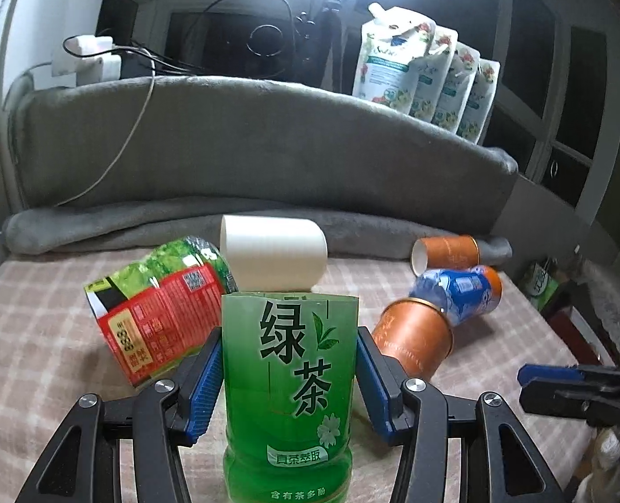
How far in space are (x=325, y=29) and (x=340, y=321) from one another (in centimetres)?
40.5

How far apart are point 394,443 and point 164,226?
0.301 m

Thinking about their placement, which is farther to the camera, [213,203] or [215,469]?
[213,203]

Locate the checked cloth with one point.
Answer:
(21, 366)

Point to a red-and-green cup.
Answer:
(158, 309)

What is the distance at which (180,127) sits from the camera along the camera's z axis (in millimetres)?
261

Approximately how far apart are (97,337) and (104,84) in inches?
10.90

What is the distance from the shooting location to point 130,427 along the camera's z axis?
0.056 metres

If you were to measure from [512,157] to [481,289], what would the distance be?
1.684 metres

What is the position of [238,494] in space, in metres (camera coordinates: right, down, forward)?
(-0.029, 0.105, 0.080)

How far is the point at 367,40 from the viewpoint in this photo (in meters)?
0.375

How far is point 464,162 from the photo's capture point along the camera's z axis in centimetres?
37.1

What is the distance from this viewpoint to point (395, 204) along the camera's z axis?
1.266ft

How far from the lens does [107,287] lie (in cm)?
12.8

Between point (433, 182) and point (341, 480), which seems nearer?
point (341, 480)

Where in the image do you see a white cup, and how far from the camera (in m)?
(273, 258), 0.234 m

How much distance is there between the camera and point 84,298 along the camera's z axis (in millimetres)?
194

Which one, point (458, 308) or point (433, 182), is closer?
point (458, 308)

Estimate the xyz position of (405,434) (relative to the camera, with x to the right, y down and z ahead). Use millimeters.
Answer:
(29, 53, 63)

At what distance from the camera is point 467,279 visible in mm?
259

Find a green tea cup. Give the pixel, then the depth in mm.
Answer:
(291, 393), 84 mm
